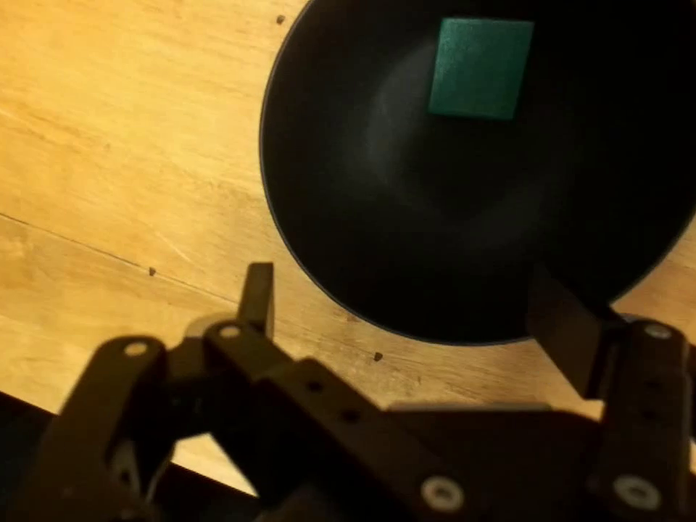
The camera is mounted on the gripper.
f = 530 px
Question: Find the green block. Give the pixel, then the depth in cm.
Answer: [481, 69], 25.7 centimetres

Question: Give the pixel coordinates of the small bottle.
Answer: There isn't a small bottle in this view.

